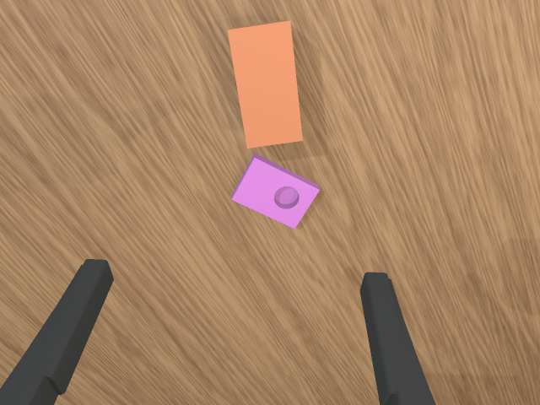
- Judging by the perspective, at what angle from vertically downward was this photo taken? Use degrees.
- 26 deg
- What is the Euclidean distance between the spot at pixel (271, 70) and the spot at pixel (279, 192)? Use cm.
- 11.7 cm
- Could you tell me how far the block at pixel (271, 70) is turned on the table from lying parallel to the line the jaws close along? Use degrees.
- 80 deg
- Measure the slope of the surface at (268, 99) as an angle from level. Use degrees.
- 0 deg
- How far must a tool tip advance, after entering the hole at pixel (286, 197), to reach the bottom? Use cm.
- 1.0 cm
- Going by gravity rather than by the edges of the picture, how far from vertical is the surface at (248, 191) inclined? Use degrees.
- 90 deg
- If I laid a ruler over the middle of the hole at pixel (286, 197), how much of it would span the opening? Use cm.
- 2.2 cm
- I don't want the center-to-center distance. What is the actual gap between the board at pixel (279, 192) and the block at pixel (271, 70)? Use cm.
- 1.9 cm
